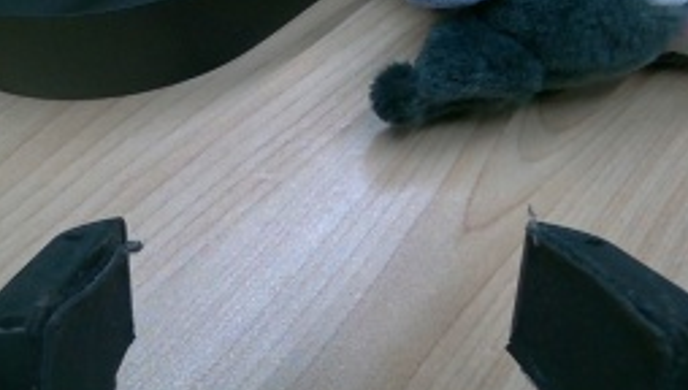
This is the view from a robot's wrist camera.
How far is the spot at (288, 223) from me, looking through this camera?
Relative to the camera, the spot at (288, 223) sits at a depth of 15.4 cm.

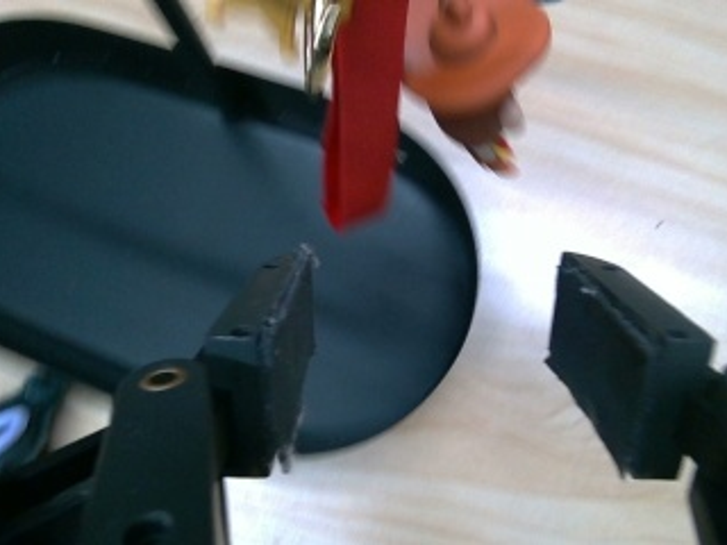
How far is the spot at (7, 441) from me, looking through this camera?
Relative to the camera, the spot at (7, 441) sits at a depth of 19.7 cm.

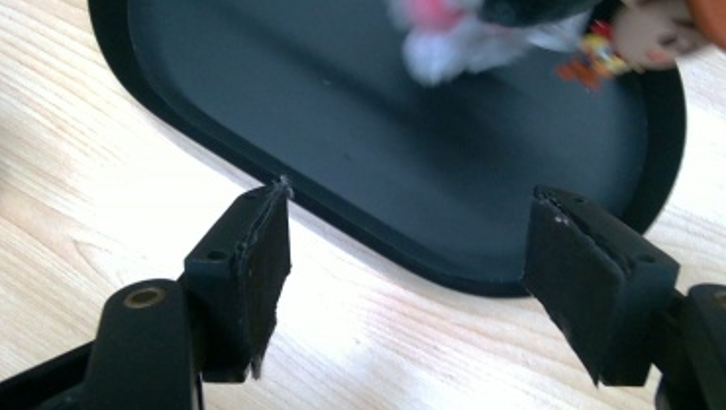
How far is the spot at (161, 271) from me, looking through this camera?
Relative to the camera, the spot at (161, 271) sits at a depth of 24.2 cm.

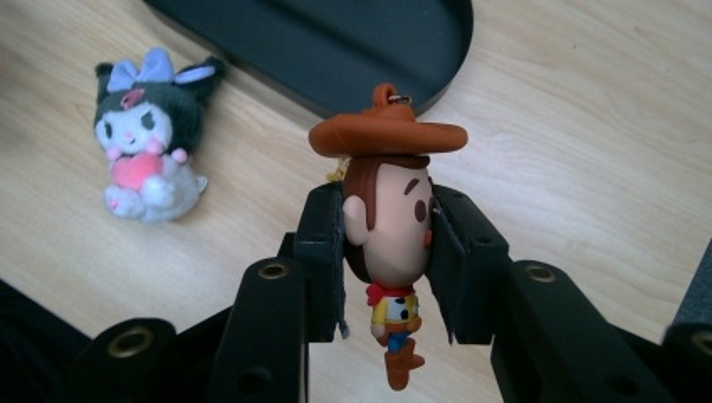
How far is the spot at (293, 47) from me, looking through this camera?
Relative to the camera, the spot at (293, 47) sits at a depth of 29.2 cm.

